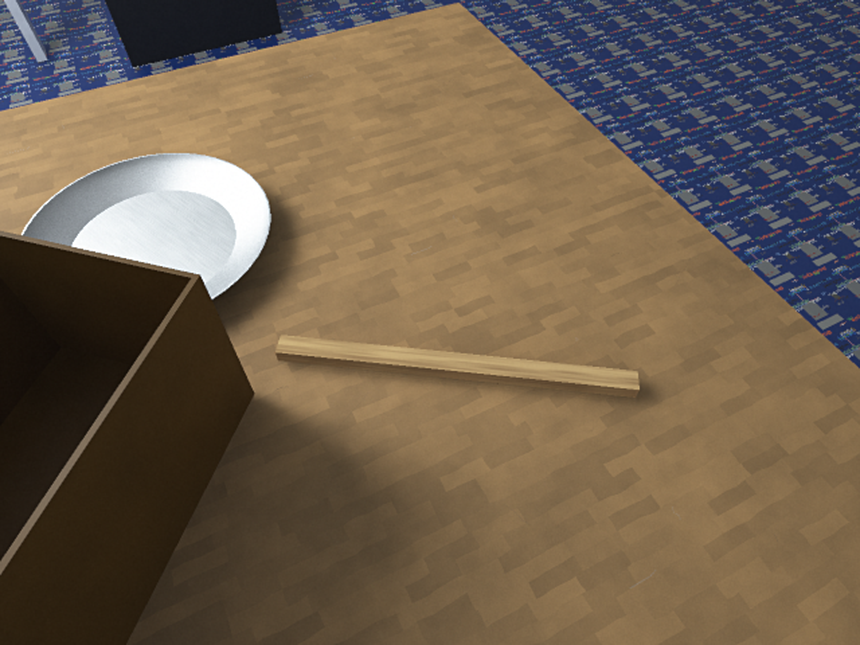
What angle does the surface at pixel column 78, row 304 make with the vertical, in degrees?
0
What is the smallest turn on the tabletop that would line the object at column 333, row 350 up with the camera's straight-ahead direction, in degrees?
84
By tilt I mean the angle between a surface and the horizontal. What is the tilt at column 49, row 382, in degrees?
0
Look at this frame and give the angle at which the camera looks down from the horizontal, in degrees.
53
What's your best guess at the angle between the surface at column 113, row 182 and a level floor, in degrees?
27
